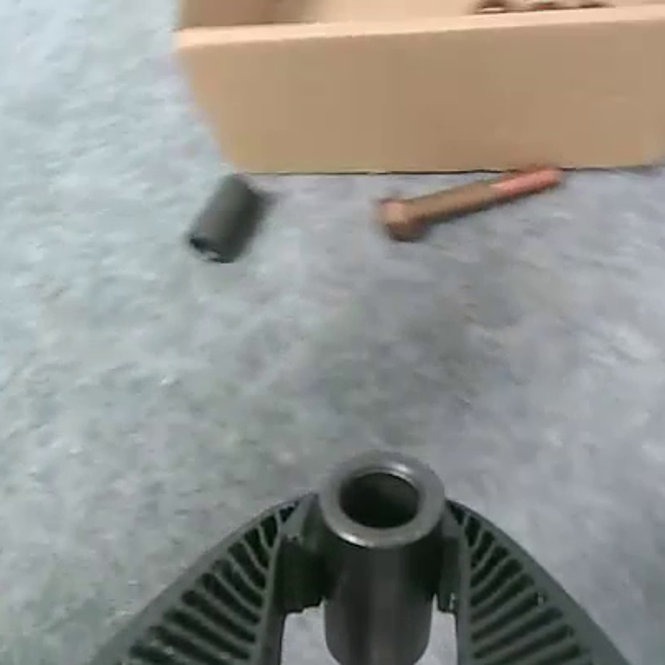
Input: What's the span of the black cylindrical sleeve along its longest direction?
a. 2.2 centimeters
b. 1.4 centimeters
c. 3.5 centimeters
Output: c.
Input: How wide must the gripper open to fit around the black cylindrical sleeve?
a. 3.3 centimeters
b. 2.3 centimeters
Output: b.
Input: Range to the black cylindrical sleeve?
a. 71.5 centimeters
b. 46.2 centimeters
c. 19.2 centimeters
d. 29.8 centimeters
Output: d.
